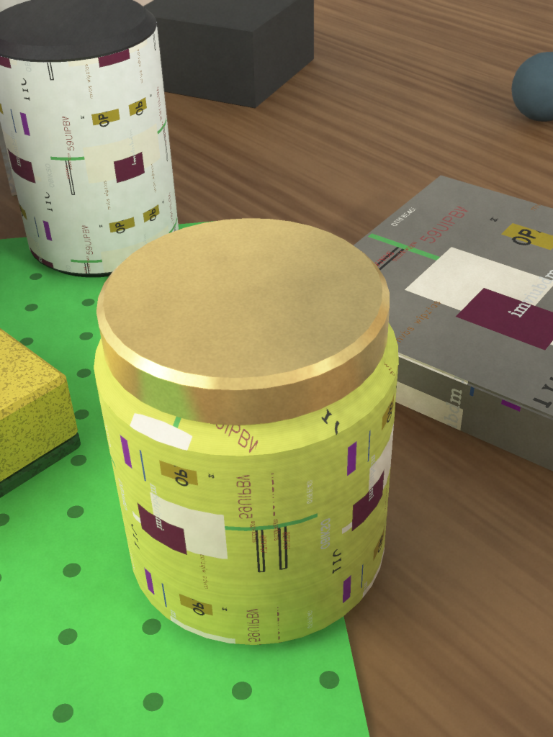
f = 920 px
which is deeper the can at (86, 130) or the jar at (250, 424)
The can.
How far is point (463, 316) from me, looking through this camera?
36.4 centimeters.
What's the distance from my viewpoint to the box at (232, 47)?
56.4 centimeters.
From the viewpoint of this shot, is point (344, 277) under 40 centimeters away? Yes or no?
Yes.
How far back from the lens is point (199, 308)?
23.5 centimeters.
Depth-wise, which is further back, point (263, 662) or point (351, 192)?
Point (351, 192).
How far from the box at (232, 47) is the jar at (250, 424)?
40.4 centimeters.
